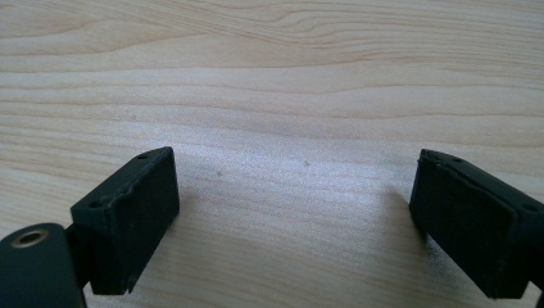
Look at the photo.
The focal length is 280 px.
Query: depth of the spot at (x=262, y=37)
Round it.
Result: The range from the camera to the spot at (x=262, y=37) is 0.14 meters.
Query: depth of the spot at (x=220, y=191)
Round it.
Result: The range from the camera to the spot at (x=220, y=191) is 0.10 meters.
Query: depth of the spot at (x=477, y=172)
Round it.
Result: The range from the camera to the spot at (x=477, y=172) is 0.07 meters.
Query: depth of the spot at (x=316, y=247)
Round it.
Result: The range from the camera to the spot at (x=316, y=247) is 0.09 meters.
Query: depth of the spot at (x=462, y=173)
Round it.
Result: The range from the camera to the spot at (x=462, y=173) is 0.07 meters.
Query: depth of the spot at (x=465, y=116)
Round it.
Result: The range from the camera to the spot at (x=465, y=116) is 0.12 meters.
